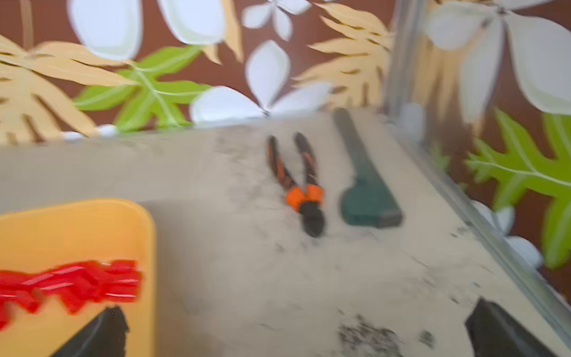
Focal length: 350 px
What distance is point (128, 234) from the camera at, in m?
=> The depth is 0.312 m.
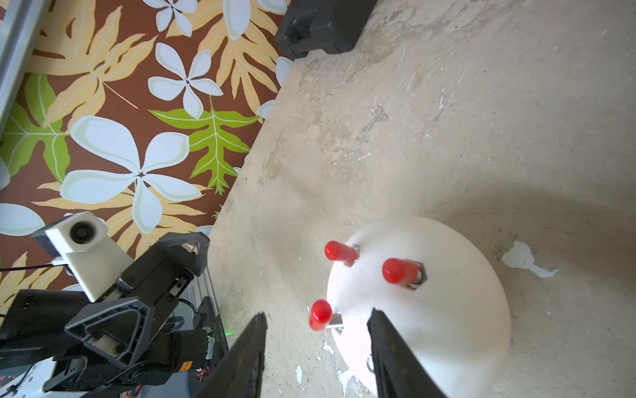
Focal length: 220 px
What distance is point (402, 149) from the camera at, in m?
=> The depth is 0.276 m.
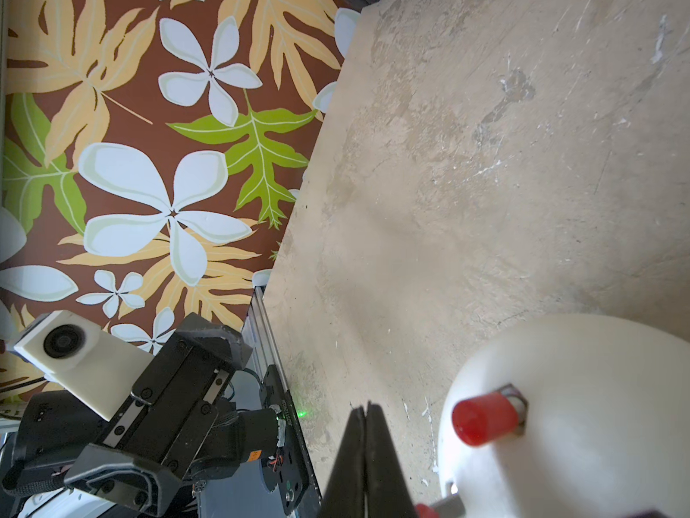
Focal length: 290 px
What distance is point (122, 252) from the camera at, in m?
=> The depth is 0.537 m.
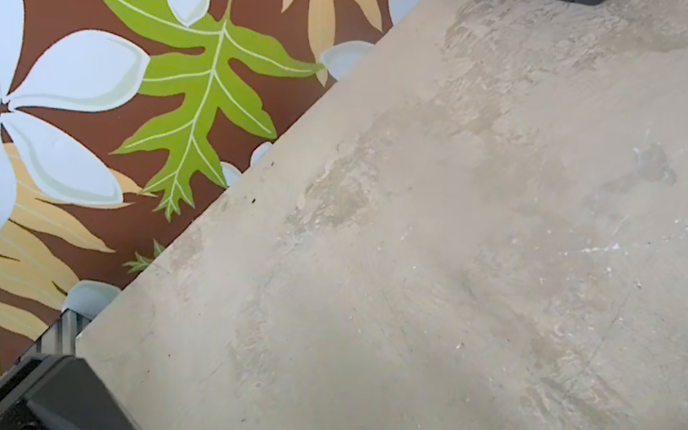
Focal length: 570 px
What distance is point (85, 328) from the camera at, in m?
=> The depth is 0.627 m.
